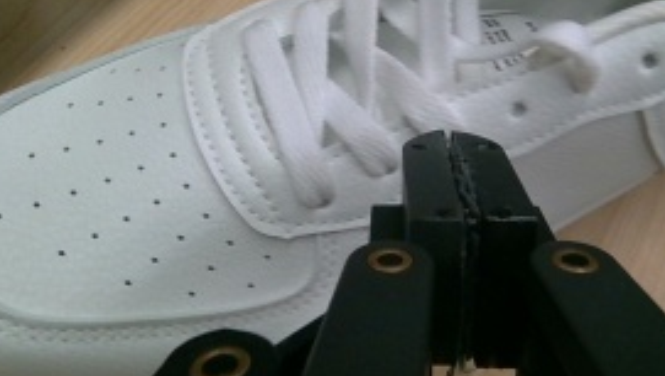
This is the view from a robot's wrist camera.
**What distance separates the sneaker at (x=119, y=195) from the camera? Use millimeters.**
134 mm.

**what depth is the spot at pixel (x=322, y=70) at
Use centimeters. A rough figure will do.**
13 cm.

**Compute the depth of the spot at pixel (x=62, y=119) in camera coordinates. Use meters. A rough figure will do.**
0.14 m.

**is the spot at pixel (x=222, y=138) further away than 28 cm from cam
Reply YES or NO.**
NO.

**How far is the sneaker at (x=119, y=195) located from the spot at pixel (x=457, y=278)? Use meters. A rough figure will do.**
0.09 m.

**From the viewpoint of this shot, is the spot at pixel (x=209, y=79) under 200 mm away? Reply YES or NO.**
YES.

